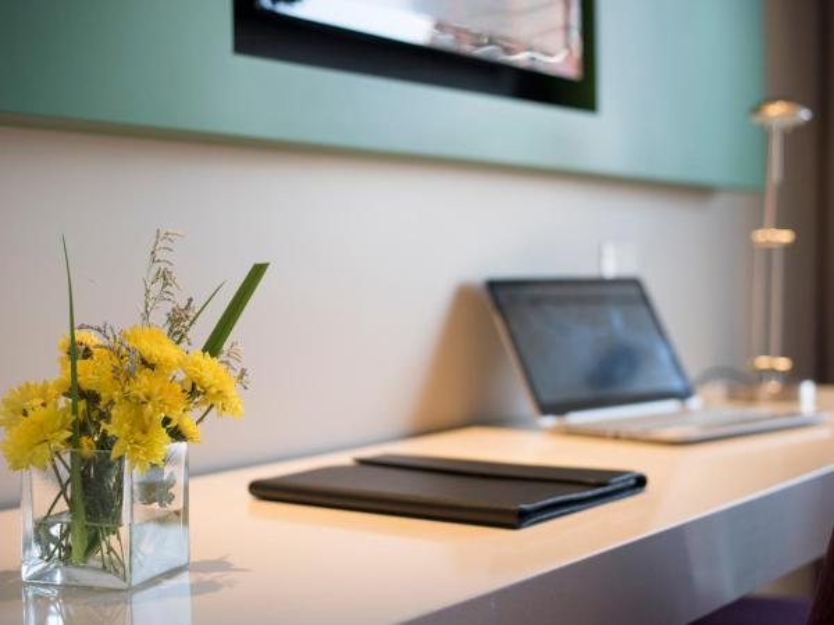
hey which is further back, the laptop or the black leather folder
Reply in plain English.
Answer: The laptop, it's more distant.
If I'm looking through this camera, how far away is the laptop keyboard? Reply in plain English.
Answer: Roughly 192 cm from the viewpoint.
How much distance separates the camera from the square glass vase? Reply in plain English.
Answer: Maybe 128 cm.
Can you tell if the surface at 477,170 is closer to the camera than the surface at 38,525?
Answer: No
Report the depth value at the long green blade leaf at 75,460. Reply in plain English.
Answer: I'd estimate 128 cm.
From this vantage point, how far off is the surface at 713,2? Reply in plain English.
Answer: The surface at 713,2 sits about 234 cm away.
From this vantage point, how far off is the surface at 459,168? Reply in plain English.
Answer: Depth: 196 cm.
